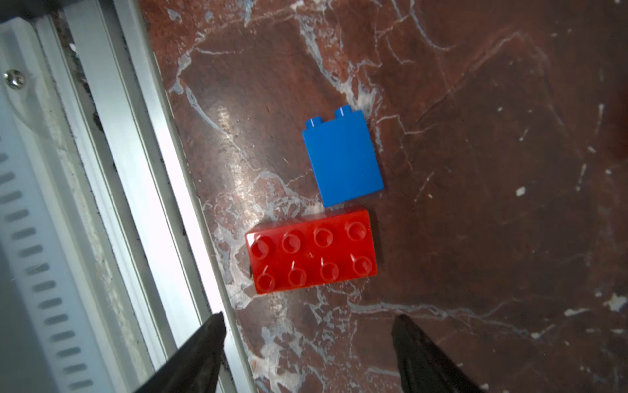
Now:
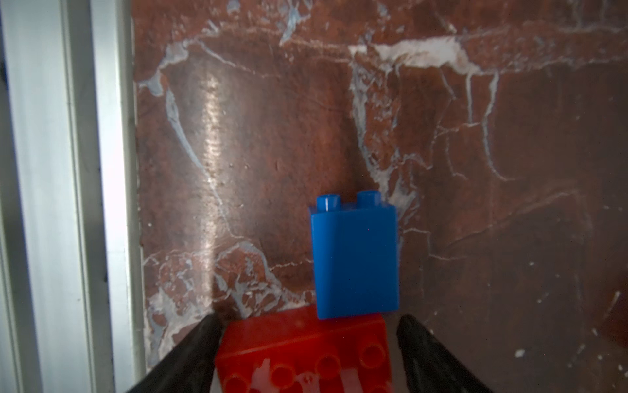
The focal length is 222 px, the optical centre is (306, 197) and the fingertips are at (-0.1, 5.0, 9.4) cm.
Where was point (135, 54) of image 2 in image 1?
[161, 72]
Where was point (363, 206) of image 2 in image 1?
[338, 117]
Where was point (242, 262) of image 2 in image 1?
[266, 186]
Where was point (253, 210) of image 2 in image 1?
[261, 146]
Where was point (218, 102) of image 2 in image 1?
[218, 82]
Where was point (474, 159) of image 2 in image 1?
[414, 44]
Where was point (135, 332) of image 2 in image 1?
[211, 259]
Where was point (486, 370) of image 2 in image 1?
[493, 216]
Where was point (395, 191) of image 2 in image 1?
[359, 93]
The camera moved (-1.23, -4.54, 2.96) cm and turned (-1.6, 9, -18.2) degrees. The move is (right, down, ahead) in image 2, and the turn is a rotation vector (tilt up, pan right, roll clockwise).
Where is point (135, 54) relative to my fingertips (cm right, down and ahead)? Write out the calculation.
Same point in image 1: (161, 72)
Lens distortion: small
With the camera's turn undone = (161, 72) rotated by (1.6, -9, 18.2) degrees = (159, -1)
Parallax in y = -1 − 54 = -55 px
Pixels from centre = -1 − 197 = -198 px
Depth = (focal length × move down − pixels from centre × move ahead) / parallax = (222 × (-4.54) − (-198) × 2.96) / (-55) = (-1007.88 − (-586.08)) / (-55) = -421.8 / (-55) = 7.7 cm
Right of the camera ≈ -5.9 cm
Down from the camera ≈ -4.7 cm
Offset = (right, down, depth) − fingertips = (-5.9, -4.7, 7.7) − (-0.1, 5.0, 9.4) = (-5.8, -9.7, -1.7) cm
Between the fingers? no
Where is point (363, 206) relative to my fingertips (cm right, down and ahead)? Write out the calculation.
Same point in image 1: (338, 117)
Lens distortion: small
With the camera's turn undone = (338, 117) rotated by (1.6, -9, 18.2) degrees = (328, 120)
Parallax in y = 120 − 206 = -86 px
Pixels from centre = 120 − 197 = -77 px
Depth = (focal length × move down − pixels from centre × move ahead) / parallax = (222 × (-4.54) − (-77) × 2.96) / (-86) = (-1007.88 − (-227.92)) / (-86) = -779.96 / (-86) = 9.1 cm
Right of the camera = (x − centre x) × depth / focal length = (363 − 306) × 9.1 / 222 = 2.3 cm
Down from the camera = (y − centre y) × depth / focal length = (206 − 197) × 9.1 / 222 = 0.4 cm
Offset = (right, down, depth) − fingertips = (2.3, 0.4, 9.1) − (-0.1, 5.0, 9.4) = (2.4, -4.6, -0.3) cm
Between the fingers? no
